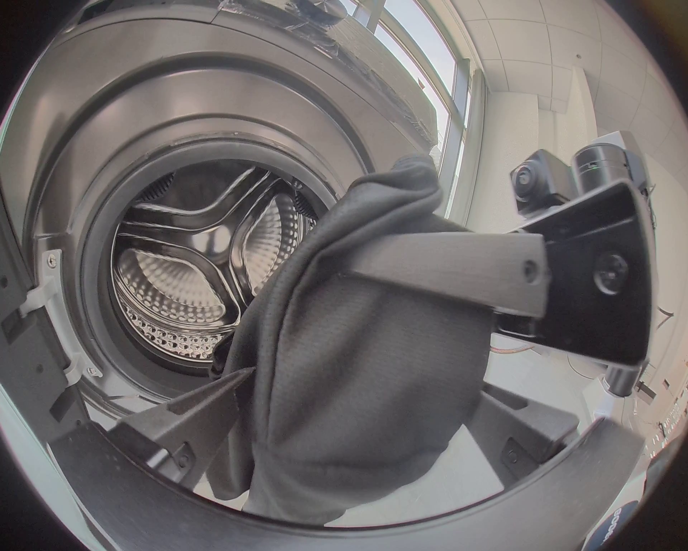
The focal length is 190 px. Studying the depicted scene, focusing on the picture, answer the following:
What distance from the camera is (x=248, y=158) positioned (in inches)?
5.07

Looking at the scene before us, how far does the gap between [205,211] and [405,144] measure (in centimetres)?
40.0

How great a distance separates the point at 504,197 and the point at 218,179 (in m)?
2.614

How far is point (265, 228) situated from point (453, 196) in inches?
82.78

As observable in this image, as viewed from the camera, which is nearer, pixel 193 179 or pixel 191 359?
pixel 191 359

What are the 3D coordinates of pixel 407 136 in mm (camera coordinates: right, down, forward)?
(96, -208, 232)

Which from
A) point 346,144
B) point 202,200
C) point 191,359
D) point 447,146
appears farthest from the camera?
point 447,146

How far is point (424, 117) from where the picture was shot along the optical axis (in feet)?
0.760

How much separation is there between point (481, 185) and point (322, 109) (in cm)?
252.5

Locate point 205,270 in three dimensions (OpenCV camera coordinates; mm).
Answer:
(-321, -10, 371)

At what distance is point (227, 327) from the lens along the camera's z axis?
18.23 inches

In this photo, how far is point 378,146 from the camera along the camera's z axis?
0.684 ft

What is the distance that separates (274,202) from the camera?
1.496ft

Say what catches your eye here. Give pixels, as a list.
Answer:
- garment (358,373)

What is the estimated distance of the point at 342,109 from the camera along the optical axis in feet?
0.509

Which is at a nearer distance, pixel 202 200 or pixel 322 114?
pixel 322 114

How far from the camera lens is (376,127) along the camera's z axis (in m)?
0.192

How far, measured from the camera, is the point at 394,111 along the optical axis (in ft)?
0.640
